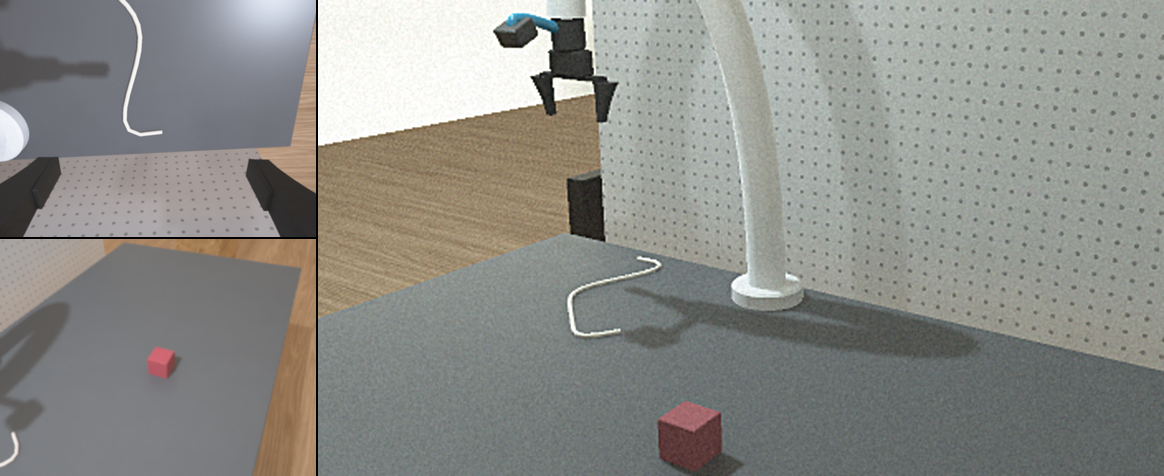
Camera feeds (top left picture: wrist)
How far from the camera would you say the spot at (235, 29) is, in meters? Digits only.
0.305
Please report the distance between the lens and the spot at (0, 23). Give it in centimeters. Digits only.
30.3
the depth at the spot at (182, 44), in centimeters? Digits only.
31.3
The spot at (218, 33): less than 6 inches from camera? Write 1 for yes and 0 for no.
0
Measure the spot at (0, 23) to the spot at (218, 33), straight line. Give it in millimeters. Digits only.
257
